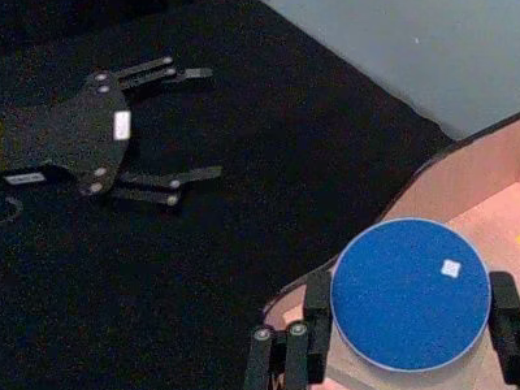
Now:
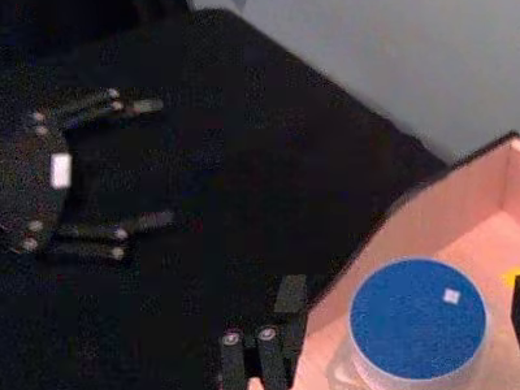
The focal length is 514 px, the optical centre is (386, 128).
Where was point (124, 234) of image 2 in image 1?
[177, 184]
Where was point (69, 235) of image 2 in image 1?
[129, 182]
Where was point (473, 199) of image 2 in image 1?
[493, 168]
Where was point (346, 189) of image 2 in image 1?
[368, 165]
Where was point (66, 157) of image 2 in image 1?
[126, 114]
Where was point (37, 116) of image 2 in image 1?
[98, 76]
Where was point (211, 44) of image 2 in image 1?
[239, 29]
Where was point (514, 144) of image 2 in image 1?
out of view
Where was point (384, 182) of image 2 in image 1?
[404, 161]
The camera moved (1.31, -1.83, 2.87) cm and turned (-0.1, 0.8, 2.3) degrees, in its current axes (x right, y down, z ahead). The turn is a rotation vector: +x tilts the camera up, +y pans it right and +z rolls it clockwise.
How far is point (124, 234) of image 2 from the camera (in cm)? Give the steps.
In image 1: (177, 184)
Lens distortion: small
Corrected for the turn = (177, 184) rotated by (0.1, -0.8, -2.3) degrees = (171, 192)
Disparity in x = 171 - 124 = 47 px
Pixels from centre = 171 - 386 = -215 px
Depth = (focal length * move right - pixels from centre * move ahead) / disparity = (514 * 1.31 - (-215) * 2.87) / 47 = (673.34 - (-617.05)) / 47 = 1290.39 / 47 = 27.5 cm
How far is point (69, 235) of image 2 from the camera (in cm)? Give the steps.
In image 1: (129, 182)
Lens distortion: small
Corrected for the turn = (129, 182) rotated by (0.1, -0.8, -2.3) degrees = (122, 192)
Disparity in x = 122 - 69 = 53 px
Pixels from centre = 122 - 386 = -264 px
Depth = (focal length * move right - pixels from centre * move ahead) / disparity = (514 * 1.31 - (-264) * 2.87) / 53 = (673.34 - (-757.68)) / 53 = 1431.02 / 53 = 27.0 cm
